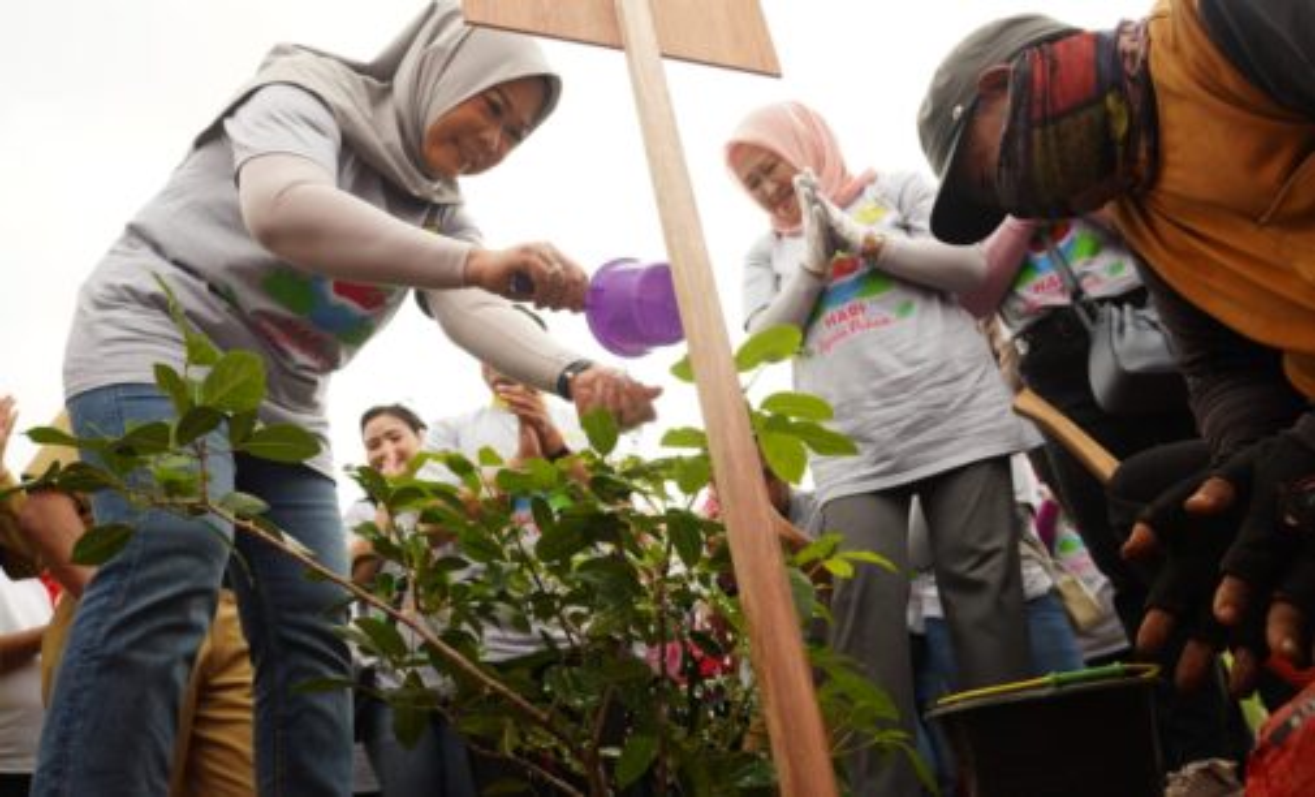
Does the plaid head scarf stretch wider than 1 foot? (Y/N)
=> N.
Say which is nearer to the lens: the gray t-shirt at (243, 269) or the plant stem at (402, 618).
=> The plant stem is closest.
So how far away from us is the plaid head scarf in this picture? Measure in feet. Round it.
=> I'd say 7 feet.
